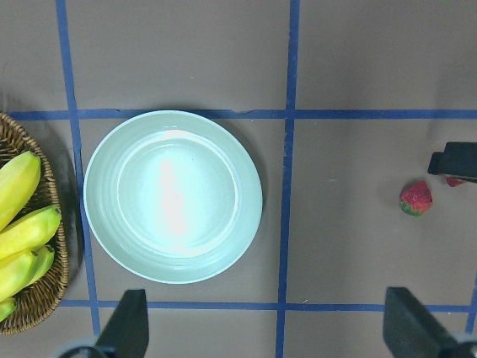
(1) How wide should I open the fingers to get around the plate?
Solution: around 19.6 cm
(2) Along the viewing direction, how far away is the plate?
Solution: around 44.9 cm
